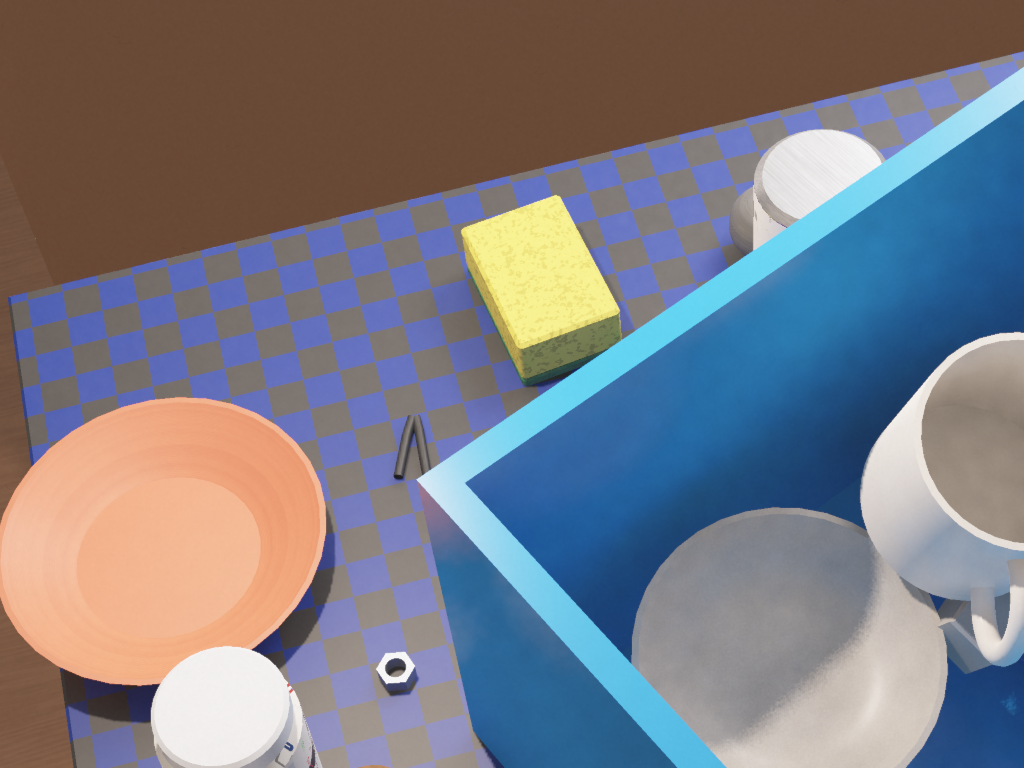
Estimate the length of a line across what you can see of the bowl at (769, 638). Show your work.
Real size ~ 13.4 cm
Edge pixels: (632, 638), (944, 638)
Apparent size = 944 - 632 = 312 px
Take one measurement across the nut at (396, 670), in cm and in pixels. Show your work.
Real size ~ 2.0 cm
Edge pixels: (385, 654), (407, 687)
Apparent size = sqrt((407 - 385)**2 + (687 - 654)**2) = 40 px
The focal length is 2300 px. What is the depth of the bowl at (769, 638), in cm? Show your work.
Depth = focal length * real size / apparent size = 2300 * 13.4 / 312 = 98.8 cm
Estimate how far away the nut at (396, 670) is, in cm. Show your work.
Depth = focal length * real size / apparent size = 2300 * 2.0 / 40 = 115.0 cm
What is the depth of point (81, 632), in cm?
112.3
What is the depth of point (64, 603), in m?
1.135
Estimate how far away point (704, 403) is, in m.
0.987
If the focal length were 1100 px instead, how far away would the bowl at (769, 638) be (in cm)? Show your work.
Depth = focal length * real size / apparent size = 1100 * 13.4 / 312 = 47.2 cm
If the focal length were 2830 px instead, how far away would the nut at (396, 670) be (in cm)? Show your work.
Depth = focal length * real size / apparent size = 2830 * 2.0 / 40 = 141.5 cm
